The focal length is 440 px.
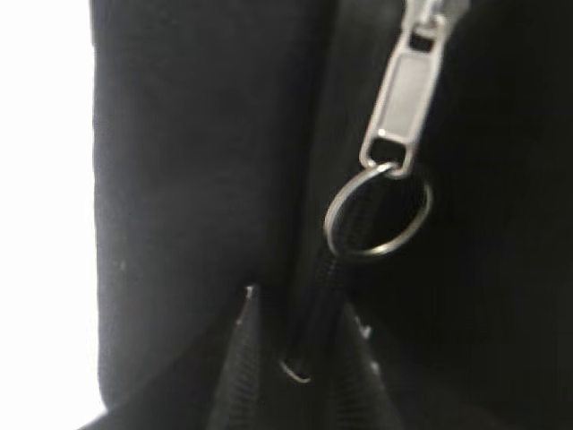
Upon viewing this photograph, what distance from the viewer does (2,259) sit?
17.2cm

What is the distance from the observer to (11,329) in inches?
6.05
